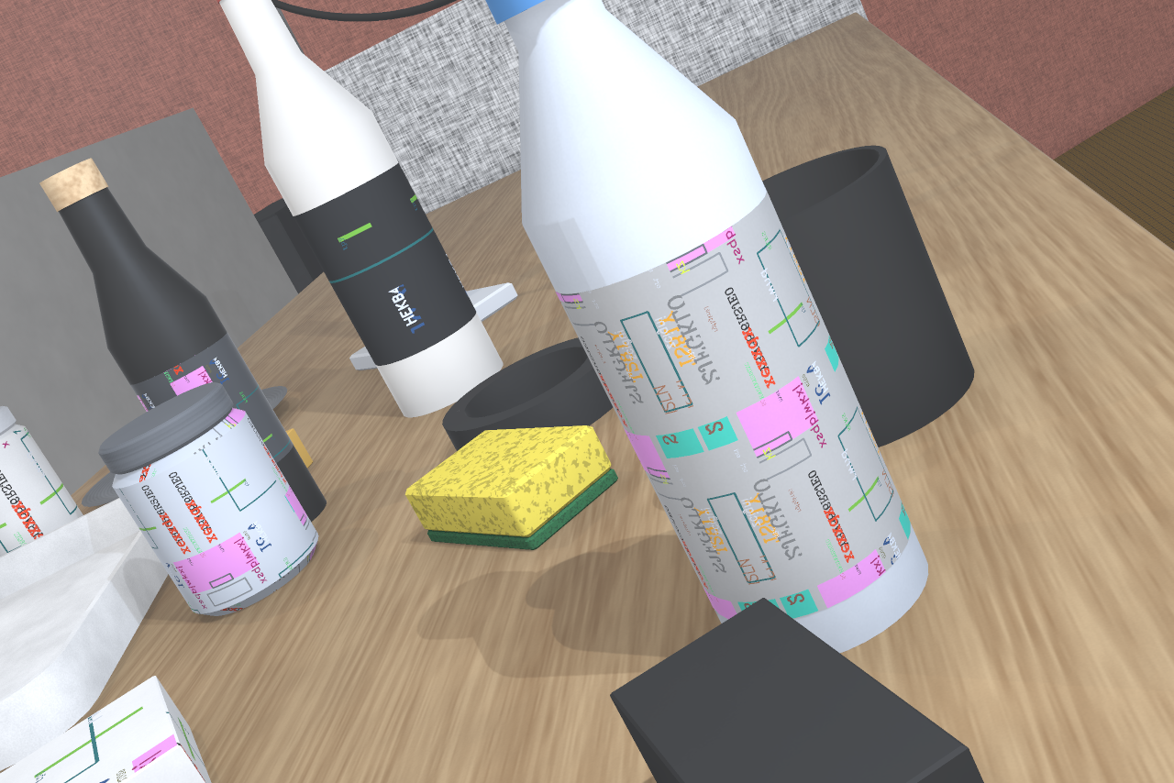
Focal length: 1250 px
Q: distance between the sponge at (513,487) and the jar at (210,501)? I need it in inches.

7.0 inches

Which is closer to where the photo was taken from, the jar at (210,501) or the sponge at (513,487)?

the sponge

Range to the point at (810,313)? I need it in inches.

13.6 inches

